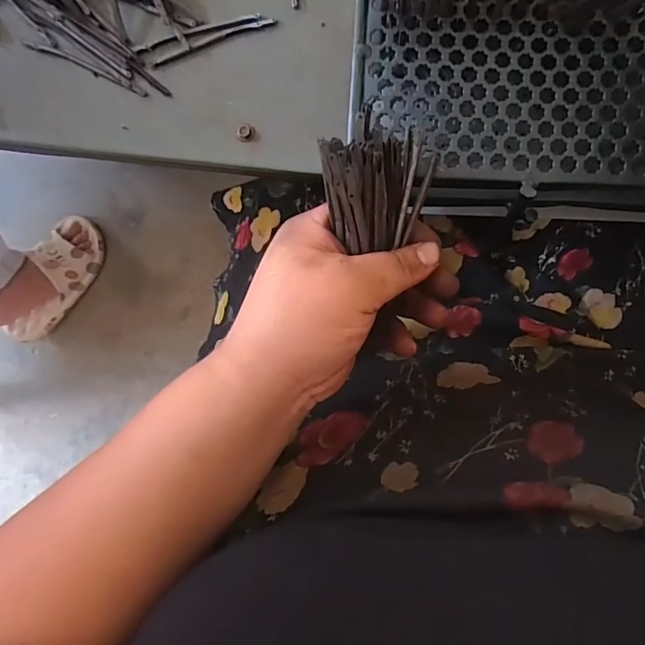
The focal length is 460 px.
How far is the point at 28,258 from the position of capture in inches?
33.41

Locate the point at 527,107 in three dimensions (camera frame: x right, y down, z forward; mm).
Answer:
(108, -111, 222)

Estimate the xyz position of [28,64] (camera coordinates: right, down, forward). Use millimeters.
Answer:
(-213, -192, 370)

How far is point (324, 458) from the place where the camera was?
0.277 meters

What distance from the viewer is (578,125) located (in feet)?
0.710

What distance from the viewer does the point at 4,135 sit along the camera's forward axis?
0.378 meters

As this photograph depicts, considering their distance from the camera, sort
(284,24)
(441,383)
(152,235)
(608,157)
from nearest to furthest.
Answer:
(608,157), (441,383), (284,24), (152,235)

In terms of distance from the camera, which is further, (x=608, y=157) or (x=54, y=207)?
(x=54, y=207)

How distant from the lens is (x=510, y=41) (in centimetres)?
22.4

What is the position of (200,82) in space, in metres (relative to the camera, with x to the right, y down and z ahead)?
(-0.085, -0.176, 0.347)

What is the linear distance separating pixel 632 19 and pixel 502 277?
217mm

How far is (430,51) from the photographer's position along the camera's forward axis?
22.9 centimetres

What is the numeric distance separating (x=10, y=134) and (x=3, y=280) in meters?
0.540

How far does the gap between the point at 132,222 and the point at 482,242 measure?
0.710 metres

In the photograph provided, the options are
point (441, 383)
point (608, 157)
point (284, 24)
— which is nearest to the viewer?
point (608, 157)

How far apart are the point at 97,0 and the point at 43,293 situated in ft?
2.097

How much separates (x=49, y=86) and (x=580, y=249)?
1.419 ft

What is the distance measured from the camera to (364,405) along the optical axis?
0.293m

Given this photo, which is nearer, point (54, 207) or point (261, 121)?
point (261, 121)

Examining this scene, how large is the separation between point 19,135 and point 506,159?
1.179ft

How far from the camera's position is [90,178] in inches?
37.23

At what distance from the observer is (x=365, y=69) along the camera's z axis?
0.235 m
